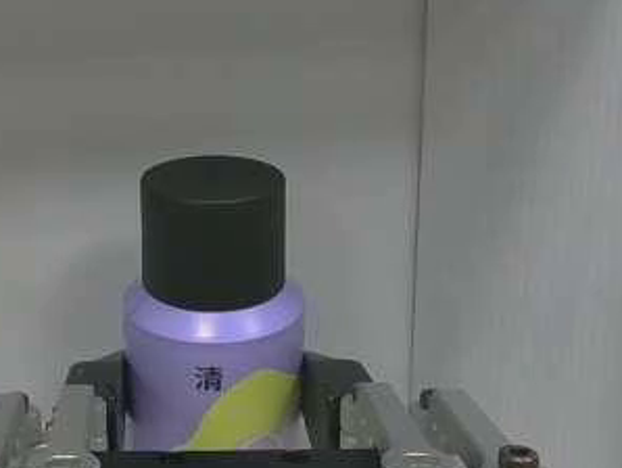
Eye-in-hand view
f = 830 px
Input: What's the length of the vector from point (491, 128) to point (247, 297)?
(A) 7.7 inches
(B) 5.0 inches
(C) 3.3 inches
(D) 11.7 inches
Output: (C)
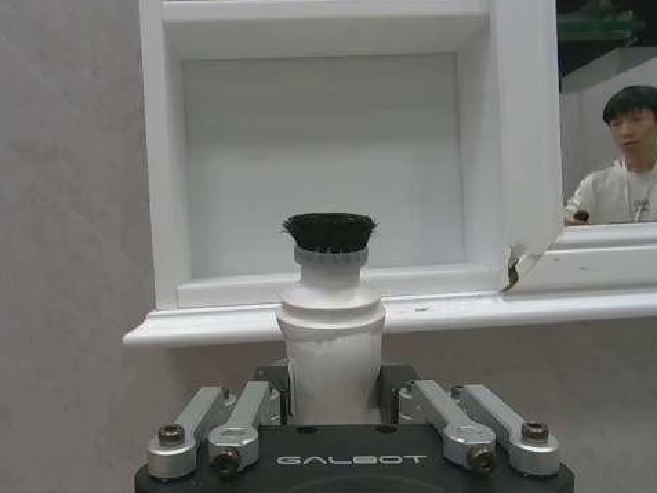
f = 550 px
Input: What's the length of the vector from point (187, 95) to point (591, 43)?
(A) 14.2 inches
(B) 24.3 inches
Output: (A)
